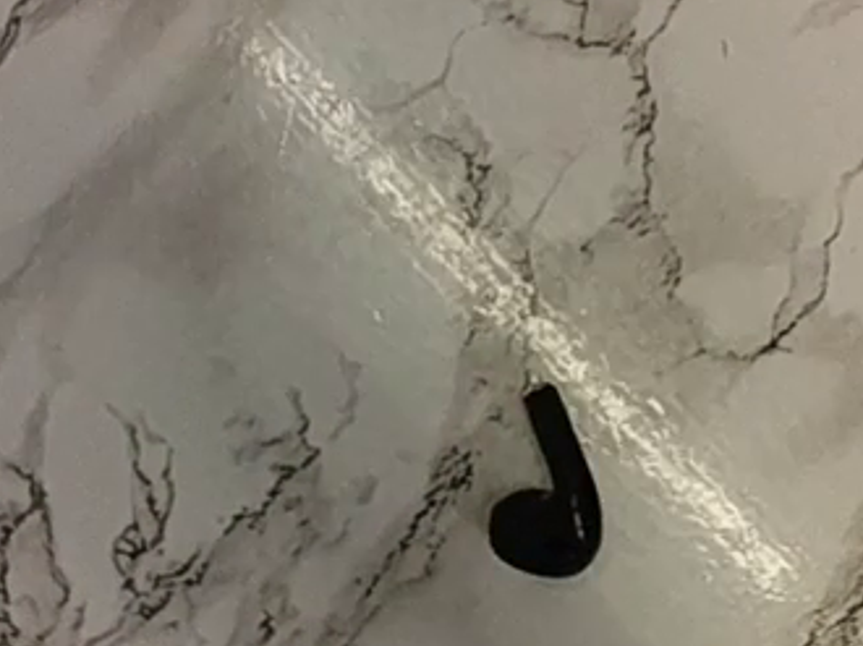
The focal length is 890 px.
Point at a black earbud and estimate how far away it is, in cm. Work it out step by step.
Position in the image: (545, 534)
Opposite edges: (533, 575), (574, 429)
Size in the image = sqrt((574 - 533)**2 + (575 - 429)**2) = 152 px
Actual size ~ 2.7 cm
Distance from the camera = focal length * actual size / size in the image = 890 * 2.7 / 152 = 15.8 cm
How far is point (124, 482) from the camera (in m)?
0.14
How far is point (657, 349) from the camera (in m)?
0.15
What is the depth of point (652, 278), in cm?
15.5
